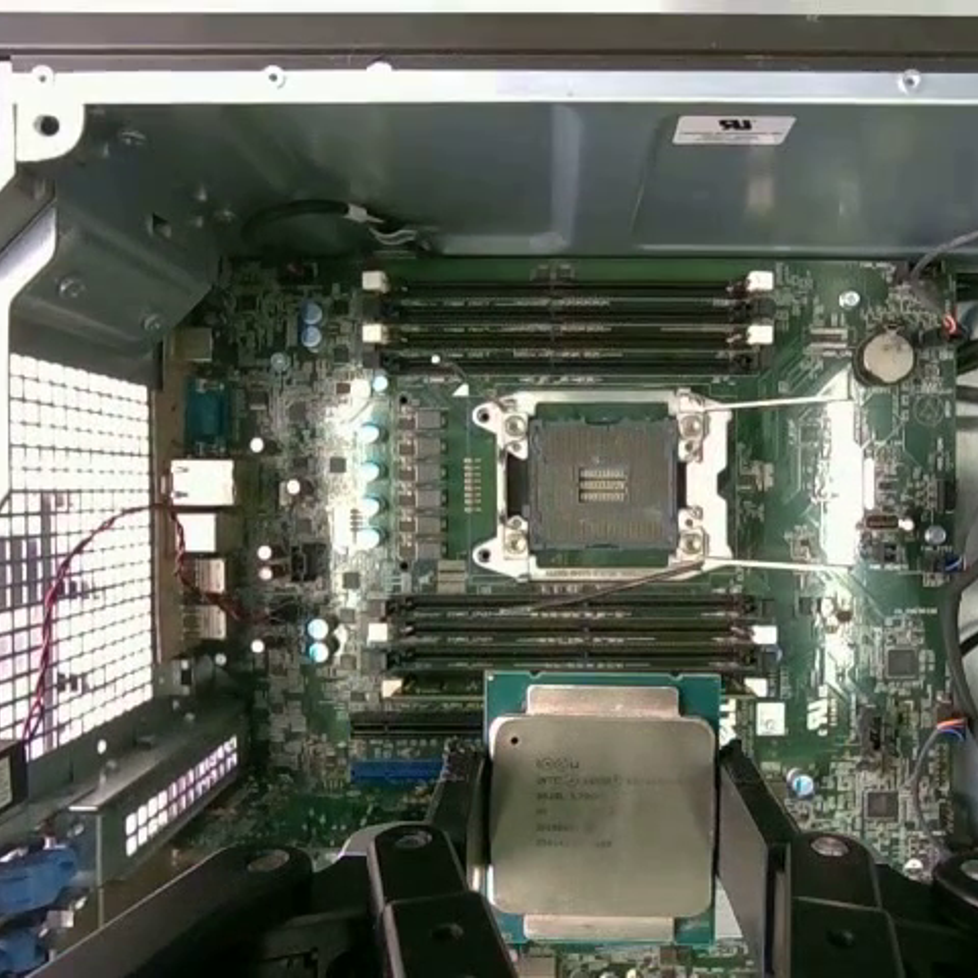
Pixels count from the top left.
Euclidean the cpu at pixel (600, 809)–the motherboard at pixel (296, 510) ... 0.216 m
object width the empty socket at pixel (604, 485) ... 0.058 m
farther item, the empty socket at pixel (604, 485) vs the cpu at pixel (600, 809) ... The empty socket
